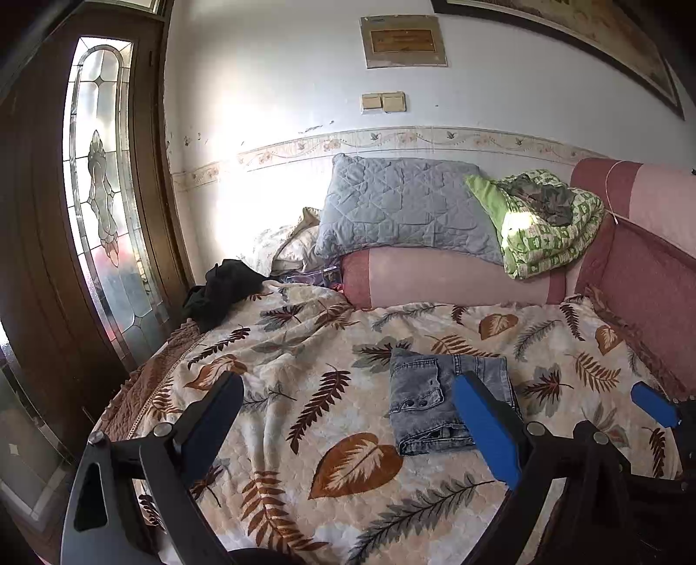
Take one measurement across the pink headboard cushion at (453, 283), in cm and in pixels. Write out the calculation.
True span ≈ 16.7 cm
Edge pixels: (453, 251), (454, 304)
Apparent span = √((454 - 453)² + (304 - 251)²) = 53 px
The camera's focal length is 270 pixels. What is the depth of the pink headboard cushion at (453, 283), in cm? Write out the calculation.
Depth = focal length × true span / apparent span = 270 × 16.7 / 53 = 85.1 cm
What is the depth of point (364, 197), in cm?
81.4
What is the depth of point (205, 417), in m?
0.079
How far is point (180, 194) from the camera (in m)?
1.092
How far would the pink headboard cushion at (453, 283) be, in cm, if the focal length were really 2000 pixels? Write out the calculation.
Depth = focal length × true span / apparent span = 2000 × 16.7 / 53 = 630.2 cm
